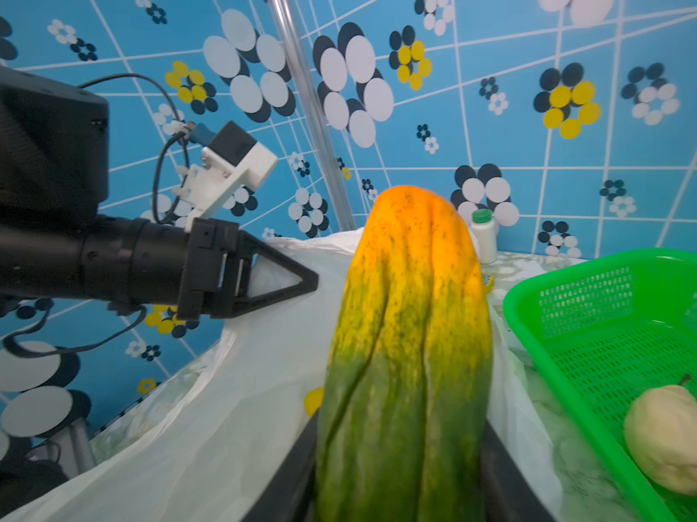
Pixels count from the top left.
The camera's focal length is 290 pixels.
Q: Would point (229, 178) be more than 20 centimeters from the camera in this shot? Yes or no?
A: yes
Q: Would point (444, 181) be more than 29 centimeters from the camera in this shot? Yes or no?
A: yes
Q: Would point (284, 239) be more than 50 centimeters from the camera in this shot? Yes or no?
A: no
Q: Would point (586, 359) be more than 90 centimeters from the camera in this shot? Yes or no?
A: no
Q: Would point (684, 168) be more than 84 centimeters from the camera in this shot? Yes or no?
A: no
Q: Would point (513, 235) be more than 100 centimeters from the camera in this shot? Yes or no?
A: no
